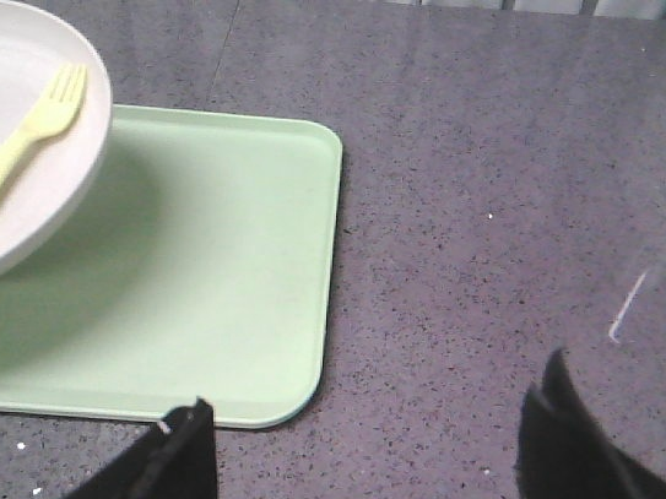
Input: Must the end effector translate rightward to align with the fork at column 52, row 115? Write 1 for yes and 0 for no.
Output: 0
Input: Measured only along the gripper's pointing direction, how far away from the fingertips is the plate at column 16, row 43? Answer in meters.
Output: 0.29m
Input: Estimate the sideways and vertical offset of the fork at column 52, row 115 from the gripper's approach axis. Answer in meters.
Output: left 0.17m, up 0.04m
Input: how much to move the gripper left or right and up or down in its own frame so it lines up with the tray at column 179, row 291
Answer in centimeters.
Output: left 11cm, down 7cm
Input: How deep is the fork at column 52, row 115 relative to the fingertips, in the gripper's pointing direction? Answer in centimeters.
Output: 25cm
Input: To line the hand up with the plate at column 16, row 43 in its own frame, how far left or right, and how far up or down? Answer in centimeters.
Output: left 20cm, up 8cm
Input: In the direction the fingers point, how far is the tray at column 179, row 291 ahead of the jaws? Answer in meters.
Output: 0.24m
